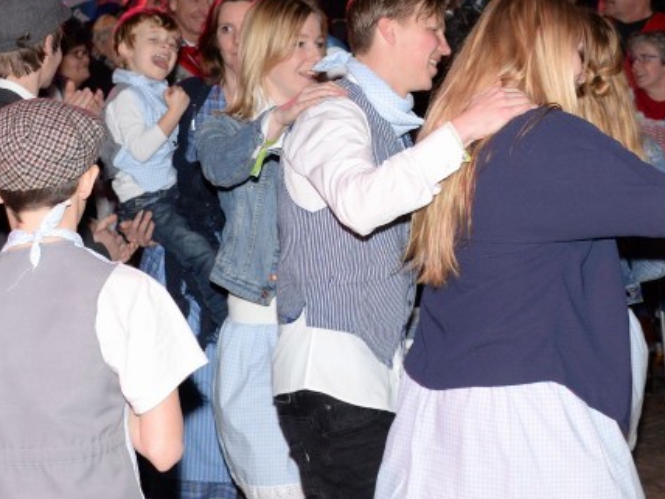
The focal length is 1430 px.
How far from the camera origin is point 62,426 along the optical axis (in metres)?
2.36

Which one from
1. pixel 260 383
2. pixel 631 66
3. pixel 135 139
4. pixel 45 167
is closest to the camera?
pixel 45 167

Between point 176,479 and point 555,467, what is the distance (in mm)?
2096

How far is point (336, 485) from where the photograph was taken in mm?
2912

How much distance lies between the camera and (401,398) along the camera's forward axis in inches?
107

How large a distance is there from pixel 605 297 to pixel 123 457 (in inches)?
34.7

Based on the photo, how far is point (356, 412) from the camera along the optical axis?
2880 millimetres

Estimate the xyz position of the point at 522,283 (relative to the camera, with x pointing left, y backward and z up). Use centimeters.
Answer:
(-33, -250, -6)

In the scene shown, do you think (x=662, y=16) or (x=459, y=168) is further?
(x=662, y=16)

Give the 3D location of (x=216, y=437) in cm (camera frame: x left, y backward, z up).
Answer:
(31, -399, -51)

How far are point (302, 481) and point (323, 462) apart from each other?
0.26m

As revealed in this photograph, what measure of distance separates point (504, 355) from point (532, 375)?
0.06 meters

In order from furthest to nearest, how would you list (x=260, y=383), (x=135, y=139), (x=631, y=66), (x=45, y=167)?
(x=631, y=66) → (x=135, y=139) → (x=260, y=383) → (x=45, y=167)

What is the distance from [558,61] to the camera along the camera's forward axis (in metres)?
2.59

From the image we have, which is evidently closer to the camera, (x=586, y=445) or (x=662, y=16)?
(x=586, y=445)

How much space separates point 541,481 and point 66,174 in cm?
97

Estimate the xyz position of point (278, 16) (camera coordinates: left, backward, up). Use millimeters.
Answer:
(131, -3470, 568)

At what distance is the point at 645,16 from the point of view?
6406 millimetres

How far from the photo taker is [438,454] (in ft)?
8.51

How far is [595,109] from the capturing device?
9.28 feet

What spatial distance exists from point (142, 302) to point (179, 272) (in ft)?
6.46

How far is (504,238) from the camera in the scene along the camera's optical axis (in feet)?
8.18

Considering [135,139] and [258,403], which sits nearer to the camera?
[258,403]
